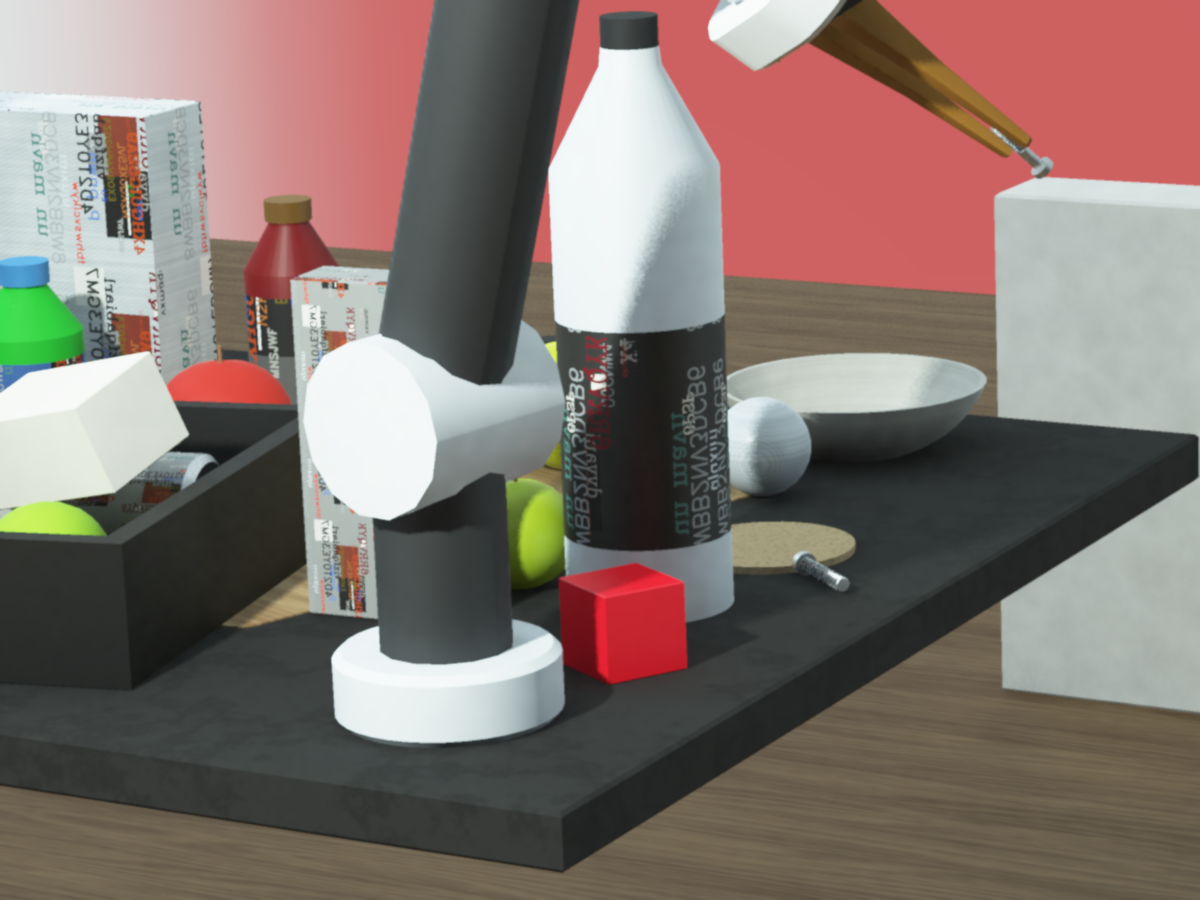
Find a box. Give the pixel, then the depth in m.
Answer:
[84, 429], 2.128 m

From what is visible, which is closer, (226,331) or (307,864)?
(307,864)

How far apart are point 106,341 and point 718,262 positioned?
550 mm

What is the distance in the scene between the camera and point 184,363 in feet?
8.296

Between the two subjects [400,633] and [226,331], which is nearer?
[400,633]

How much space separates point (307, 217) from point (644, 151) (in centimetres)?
53.1

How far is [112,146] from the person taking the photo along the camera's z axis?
2487 mm

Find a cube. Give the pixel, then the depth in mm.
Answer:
(623, 623), 2023 mm

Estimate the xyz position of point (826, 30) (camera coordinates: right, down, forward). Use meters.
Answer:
(0.093, -0.172, 1.690)

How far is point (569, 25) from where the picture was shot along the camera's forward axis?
6.111ft

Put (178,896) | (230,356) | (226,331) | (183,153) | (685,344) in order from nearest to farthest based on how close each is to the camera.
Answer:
1. (685,344)
2. (183,153)
3. (230,356)
4. (178,896)
5. (226,331)

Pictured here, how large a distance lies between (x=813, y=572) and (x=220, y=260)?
5590mm

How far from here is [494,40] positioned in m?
1.845

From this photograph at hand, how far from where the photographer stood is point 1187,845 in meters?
4.321

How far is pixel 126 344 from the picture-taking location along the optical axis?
8.254 feet

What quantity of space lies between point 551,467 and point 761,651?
1.356 feet

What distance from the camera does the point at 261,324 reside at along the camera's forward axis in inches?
101.00

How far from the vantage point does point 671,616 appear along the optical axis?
2037 mm

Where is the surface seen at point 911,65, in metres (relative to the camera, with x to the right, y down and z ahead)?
(0.127, -0.157, 1.677)
